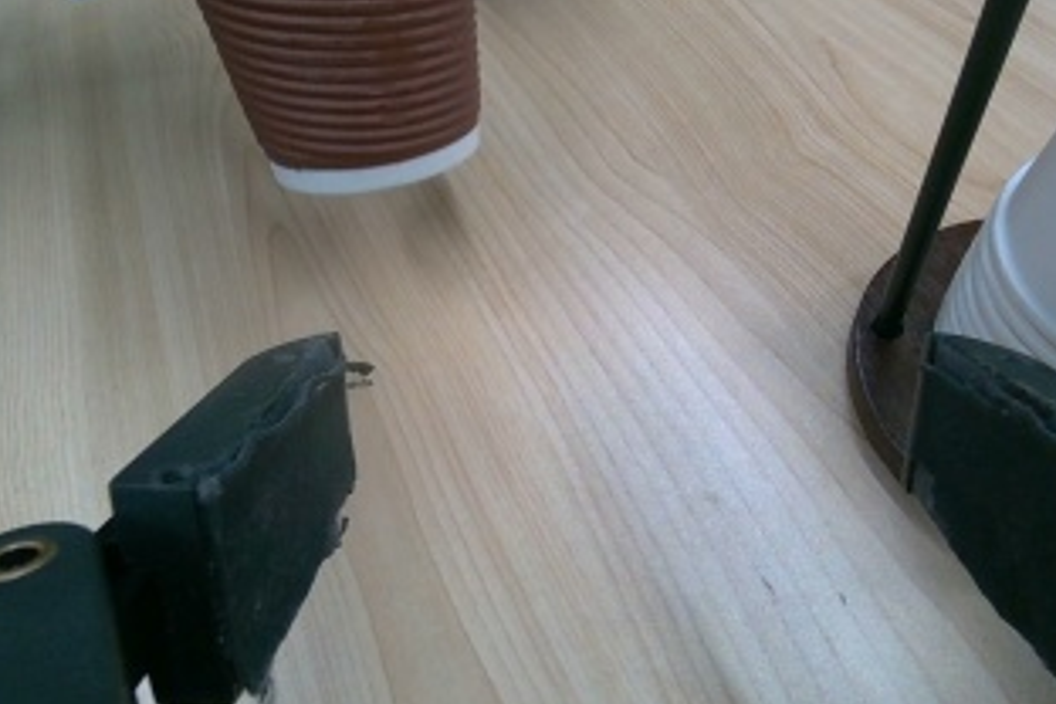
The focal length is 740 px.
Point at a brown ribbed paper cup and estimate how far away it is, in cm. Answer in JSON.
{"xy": [336, 5], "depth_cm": 16.6}
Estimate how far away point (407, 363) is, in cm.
22.5
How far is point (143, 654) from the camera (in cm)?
6.4
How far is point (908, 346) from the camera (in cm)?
19.8
